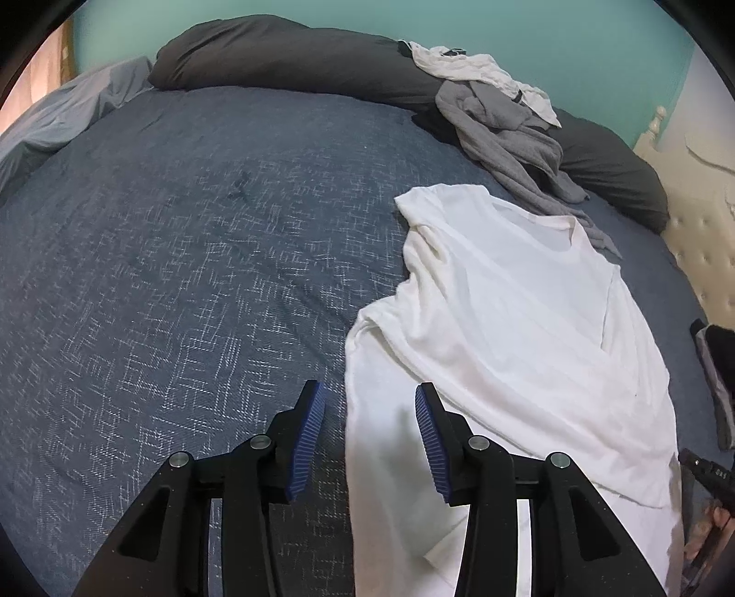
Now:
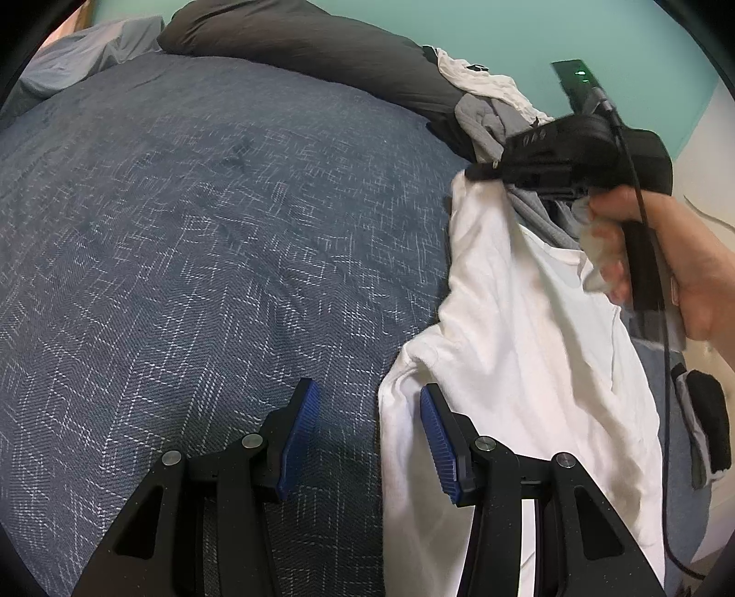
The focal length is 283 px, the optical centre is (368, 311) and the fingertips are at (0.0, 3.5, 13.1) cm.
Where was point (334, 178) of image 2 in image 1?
[318, 193]
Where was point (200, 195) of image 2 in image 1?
[215, 227]
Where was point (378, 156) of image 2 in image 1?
[356, 163]
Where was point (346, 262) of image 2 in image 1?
[324, 259]
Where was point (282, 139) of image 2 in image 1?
[273, 166]
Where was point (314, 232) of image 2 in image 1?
[301, 240]
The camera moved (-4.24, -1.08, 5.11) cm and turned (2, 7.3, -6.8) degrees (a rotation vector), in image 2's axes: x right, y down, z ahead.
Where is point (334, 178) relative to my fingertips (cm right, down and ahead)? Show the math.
In image 1: (318, 193)
Lens distortion: small
Corrected for the turn = (318, 193) rotated by (-2, -7.3, 6.8) degrees = (295, 194)
Shift in x = 295 - 334 = -39 px
Pixels from centre = 295 - 368 = -73 px
Depth = (focal length * move right - pixels from centre * move ahead) / shift = (283 * (-4.24) - (-73) * 5.11) / (-39) = (-1199.92 - (-373.03)) / (-39) = -826.89 / (-39) = 21.2 cm
Right of the camera ~ -2.8 cm
Down from the camera ~ -10.8 cm
Offset = (right, down, depth) - fingertips = (-2.8, -10.8, 21.2) - (0.0, 3.5, 13.1) = (-2.8, -14.3, 8.1) cm
Between the fingers? no
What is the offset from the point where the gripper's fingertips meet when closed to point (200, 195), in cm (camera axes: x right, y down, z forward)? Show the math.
In image 1: (215, 227)
Lens distortion: too large to triangulate
Estimated depth ~ 13.6 cm
Right of the camera ~ -10.0 cm
Down from the camera ~ -6.9 cm
Offset = (right, down, depth) - fingertips = (-10.0, -6.9, 13.6) - (0.0, 3.5, 13.1) = (-10.0, -10.4, 0.5) cm
Between the fingers? no
